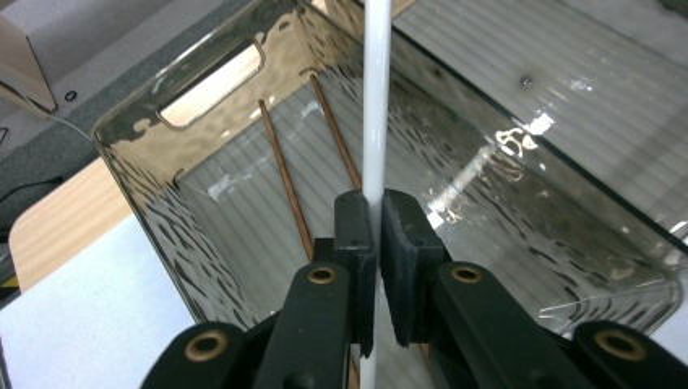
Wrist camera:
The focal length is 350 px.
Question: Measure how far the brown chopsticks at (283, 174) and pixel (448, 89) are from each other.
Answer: 131 mm.

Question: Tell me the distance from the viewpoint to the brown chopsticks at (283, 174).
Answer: 256 mm.

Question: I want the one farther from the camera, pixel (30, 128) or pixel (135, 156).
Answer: Pixel (30, 128).

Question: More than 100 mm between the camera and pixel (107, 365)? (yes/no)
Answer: Yes.

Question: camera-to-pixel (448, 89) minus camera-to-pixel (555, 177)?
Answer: 25 mm.

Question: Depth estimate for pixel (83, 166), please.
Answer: 1199 mm.

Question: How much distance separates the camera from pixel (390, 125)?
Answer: 251 mm.

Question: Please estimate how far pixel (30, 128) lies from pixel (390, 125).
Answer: 1629 mm.

